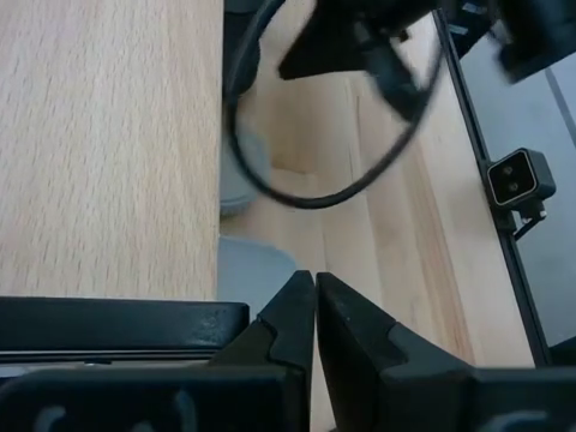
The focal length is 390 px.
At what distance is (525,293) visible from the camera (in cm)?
36.8

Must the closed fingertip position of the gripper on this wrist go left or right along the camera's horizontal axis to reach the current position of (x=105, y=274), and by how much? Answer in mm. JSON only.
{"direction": "left", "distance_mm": 63}

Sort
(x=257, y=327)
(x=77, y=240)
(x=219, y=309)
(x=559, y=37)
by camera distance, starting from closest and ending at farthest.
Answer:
(x=257, y=327) → (x=219, y=309) → (x=77, y=240) → (x=559, y=37)

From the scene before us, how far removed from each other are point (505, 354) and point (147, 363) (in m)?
0.337

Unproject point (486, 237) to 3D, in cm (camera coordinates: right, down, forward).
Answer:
(19.1, 2.0, 37.7)

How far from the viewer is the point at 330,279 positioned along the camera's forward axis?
10.1cm

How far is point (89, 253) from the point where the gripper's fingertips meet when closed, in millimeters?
69

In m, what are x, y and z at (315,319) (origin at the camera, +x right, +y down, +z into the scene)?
(0.006, 0.023, 0.086)

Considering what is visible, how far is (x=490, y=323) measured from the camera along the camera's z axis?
1.099ft

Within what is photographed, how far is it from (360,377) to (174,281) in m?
0.075

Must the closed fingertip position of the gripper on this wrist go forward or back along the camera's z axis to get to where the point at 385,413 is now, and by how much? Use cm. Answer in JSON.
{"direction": "back", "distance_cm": 5.4}

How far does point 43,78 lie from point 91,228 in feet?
0.198

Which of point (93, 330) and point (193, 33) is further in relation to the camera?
point (193, 33)

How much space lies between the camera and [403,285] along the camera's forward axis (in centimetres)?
31.8

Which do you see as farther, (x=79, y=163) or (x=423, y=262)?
(x=423, y=262)

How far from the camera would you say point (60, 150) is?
0.416 ft

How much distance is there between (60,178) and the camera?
0.123 metres

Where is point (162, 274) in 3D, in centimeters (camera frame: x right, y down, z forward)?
(-4.0, 1.8, 12.2)

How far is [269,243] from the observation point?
293 millimetres

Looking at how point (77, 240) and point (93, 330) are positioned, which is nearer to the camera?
point (93, 330)

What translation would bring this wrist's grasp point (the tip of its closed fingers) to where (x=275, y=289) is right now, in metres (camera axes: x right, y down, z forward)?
(-0.016, 0.029, 0.152)

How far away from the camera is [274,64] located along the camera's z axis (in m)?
0.363

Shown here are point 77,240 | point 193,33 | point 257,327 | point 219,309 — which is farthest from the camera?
point 193,33

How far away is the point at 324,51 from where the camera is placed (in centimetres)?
30.8

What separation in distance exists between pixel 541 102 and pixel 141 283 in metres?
2.547

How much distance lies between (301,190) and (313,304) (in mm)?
243

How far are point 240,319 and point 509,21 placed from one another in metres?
0.272
